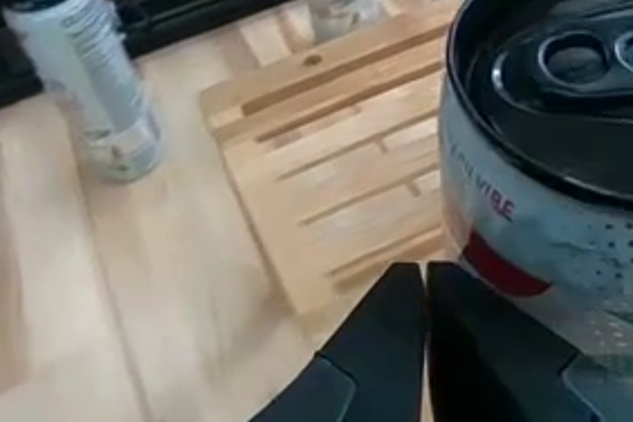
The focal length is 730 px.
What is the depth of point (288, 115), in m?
0.321
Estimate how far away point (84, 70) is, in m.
0.466
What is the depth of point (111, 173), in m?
0.538
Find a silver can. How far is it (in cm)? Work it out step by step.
Position in the image: (63, 23)
Edge pixels: (52, 93), (124, 52)
Apparent span = √((124 - 52)² + (93 - 52)²) = 83 px
Physical span ≈ 5.3 cm
Depth = focal length × physical span / apparent span = 730 × 5.3 / 83 = 46.6 cm
